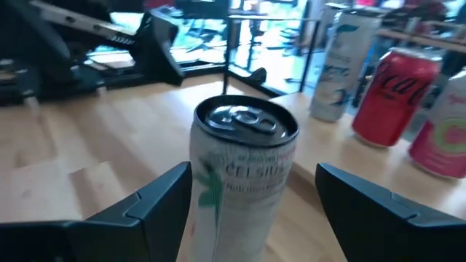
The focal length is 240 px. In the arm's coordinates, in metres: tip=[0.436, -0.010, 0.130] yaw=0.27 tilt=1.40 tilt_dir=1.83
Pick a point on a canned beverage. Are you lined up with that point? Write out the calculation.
Canned beverage: at (245, 128)
Going straight down, the gripper lands at: (260, 171)
Gap right in the picture ≈ -0.008 m
Gap up in the picture ≈ 0.016 m
Picture right, in the arm's axes = (cos(yaw), sin(yaw)) = (cos(0.27), sin(0.27)) = (0.964, 0.267)
Picture up, in the arm's axes = (-sin(yaw), cos(yaw)) = (-0.267, 0.964)
Move = gap right × picture right + gap up × picture up = -0.008 × (0.964, 0.267) + 0.016 × (-0.267, 0.964) = (-0.012, 0.013) m
New position = tip + move = (0.436, -0.010) + (-0.012, 0.013) = (0.424, 0.003) m
Length of the move = √((-0.012)² + 0.013²) = 0.018 m
Lined up (within 0.02 m)? 0.018 < 0.02, so yes
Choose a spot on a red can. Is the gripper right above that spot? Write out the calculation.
Red can: at (406, 72)
Going straight down, the gripper lands at: (260, 171)
Gap right in the picture ≈ 0.186 m
Gap up in the picture ≈ 0.185 m
Picture right, in the arm's axes = (cos(yaw), sin(yaw)) = (cos(0.27), sin(0.27)) = (0.964, 0.267)
Picture up, in the arm's axes = (-sin(yaw), cos(yaw)) = (-0.267, 0.964)
Move = gap right × picture right + gap up × picture up = 0.186 × (0.964, 0.267) + 0.185 × (-0.267, 0.964) = (0.130, 0.228) m
New position = tip + move = (0.436, -0.010) + (0.130, 0.228) = (0.566, 0.218) m
Length of the move = √(0.130² + 0.228²) = 0.262 m
Lined up (within 0.02 m)? 0.262 ≥ 0.02, so no
